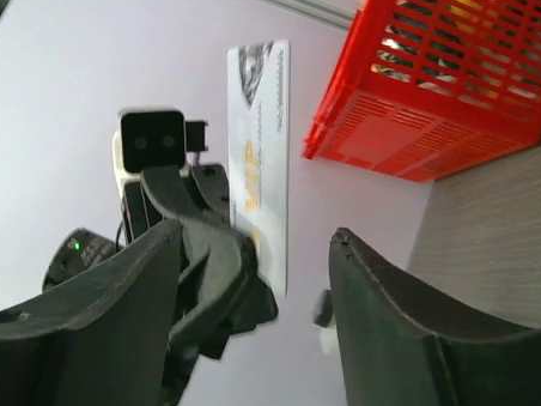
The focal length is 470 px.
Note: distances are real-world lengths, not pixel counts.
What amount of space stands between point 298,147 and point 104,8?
1.558 ft

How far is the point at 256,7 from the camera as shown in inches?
36.56

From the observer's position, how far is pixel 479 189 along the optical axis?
25.21 inches

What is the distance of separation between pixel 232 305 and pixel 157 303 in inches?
3.66

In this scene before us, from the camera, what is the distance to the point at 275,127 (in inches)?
7.15

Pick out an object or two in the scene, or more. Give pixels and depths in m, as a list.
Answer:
- card (260,162): 0.193 m

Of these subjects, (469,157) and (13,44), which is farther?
(13,44)

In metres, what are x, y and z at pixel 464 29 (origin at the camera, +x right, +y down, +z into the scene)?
(0.213, -0.190, 0.506)

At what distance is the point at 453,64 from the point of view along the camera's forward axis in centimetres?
50.5

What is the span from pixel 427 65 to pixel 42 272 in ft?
2.356

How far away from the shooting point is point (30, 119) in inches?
34.00

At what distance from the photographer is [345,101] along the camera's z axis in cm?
51.7

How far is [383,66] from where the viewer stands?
489mm

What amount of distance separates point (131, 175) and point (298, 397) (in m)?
0.676

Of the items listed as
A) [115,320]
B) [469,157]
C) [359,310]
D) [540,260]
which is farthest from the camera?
[469,157]

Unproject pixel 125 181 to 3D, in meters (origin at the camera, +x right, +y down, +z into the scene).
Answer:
(-0.095, -0.014, 0.305)

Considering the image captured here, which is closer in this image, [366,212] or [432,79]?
[432,79]

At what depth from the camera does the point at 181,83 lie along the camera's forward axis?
0.900 meters
